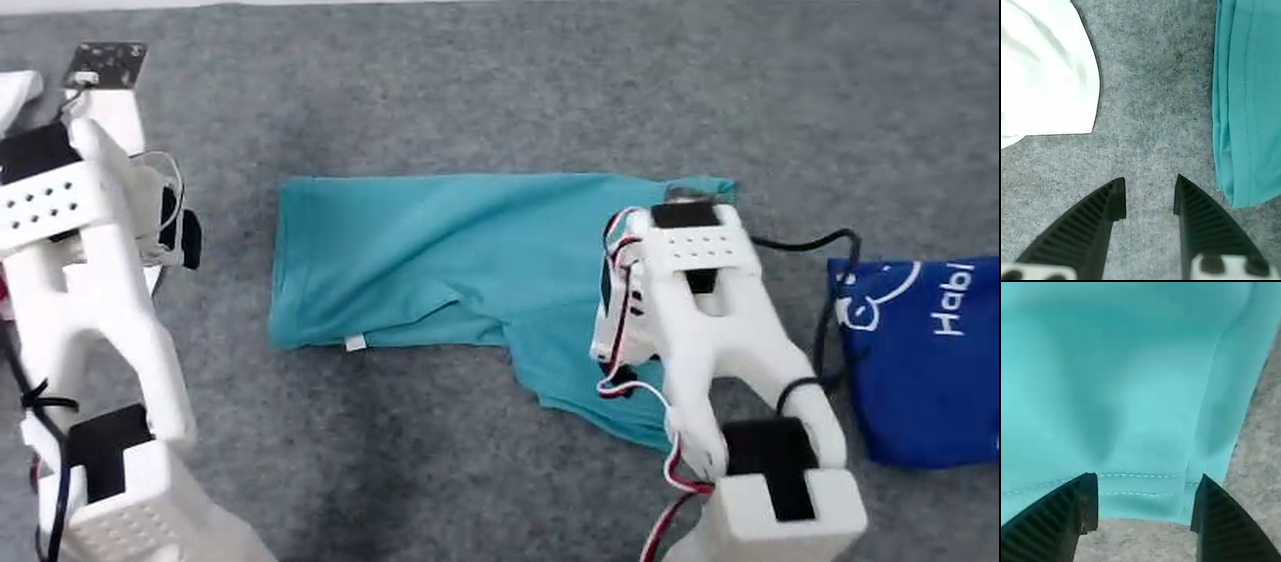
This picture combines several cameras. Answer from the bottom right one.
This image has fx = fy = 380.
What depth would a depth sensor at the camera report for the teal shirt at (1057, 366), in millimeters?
114 millimeters
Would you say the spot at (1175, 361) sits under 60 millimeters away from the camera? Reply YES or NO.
NO
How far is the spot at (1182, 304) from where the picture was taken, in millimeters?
107 millimeters
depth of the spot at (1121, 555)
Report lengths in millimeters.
168 millimeters
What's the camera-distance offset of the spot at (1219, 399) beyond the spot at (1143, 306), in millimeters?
20 millimeters
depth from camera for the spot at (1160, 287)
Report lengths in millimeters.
104 millimeters
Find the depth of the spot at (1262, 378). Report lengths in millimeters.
124 millimeters
